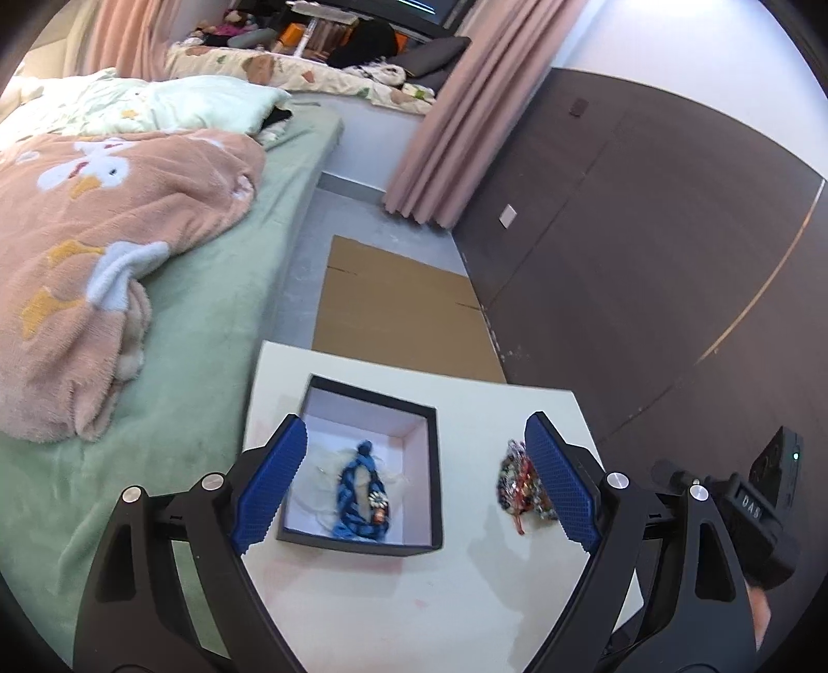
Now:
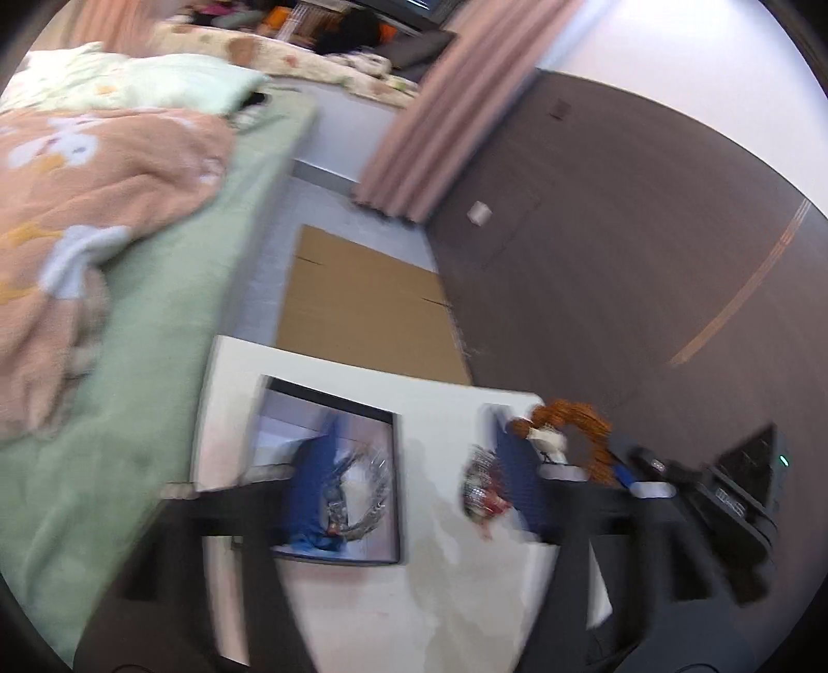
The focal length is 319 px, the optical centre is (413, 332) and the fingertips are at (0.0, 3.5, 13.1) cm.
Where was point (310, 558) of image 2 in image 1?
[355, 542]
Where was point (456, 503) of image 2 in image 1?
[493, 496]
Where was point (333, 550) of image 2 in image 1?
[374, 538]
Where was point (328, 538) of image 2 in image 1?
[369, 526]
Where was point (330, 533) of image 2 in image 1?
[373, 521]
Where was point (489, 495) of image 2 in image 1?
[523, 488]
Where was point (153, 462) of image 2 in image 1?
[203, 458]
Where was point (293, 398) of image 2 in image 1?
[335, 395]
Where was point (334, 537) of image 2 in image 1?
[375, 525]
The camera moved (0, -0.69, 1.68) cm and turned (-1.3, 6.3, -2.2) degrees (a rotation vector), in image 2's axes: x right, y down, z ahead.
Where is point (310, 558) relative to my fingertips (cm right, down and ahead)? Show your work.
In image 1: (355, 542)
Lens distortion: too large to triangulate
Depth ≈ 13.9 cm
Right of the camera ≈ -5.8 cm
Down from the camera ≈ 12.7 cm
From the fingertips = (right, down, depth) - fingertips = (-5.8, 12.7, 13.9) - (0.0, 3.5, 13.1) = (-5.8, 9.2, 0.8) cm
If I closed now, would that point be between the fingertips? no
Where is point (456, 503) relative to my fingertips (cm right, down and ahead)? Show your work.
In image 1: (493, 496)
Lens distortion: large, but it has little effect on this depth
With the camera's turn undone = (493, 496) rotated by (1.3, -6.3, 2.2) degrees = (450, 486)
Parallax in y = 486 - 503 = -17 px
Pixels from centre = 486 - 332 = 154 px
Depth = (focal length * move down - pixels from centre * move ahead) / parallax = (319 * (-0.69) - 154 * 1.68) / (-17) = (-220.11 - 258.72) / (-17) = -478.83 / (-17) = 28.2 cm
Right of the camera ≈ 4.3 cm
Down from the camera ≈ 17.1 cm
From the fingertips = (right, down, depth) - fingertips = (4.3, 17.1, 28.2) - (0.0, 3.5, 13.1) = (4.3, 13.6, 15.1) cm
If I closed now, would that point be between the fingertips? no
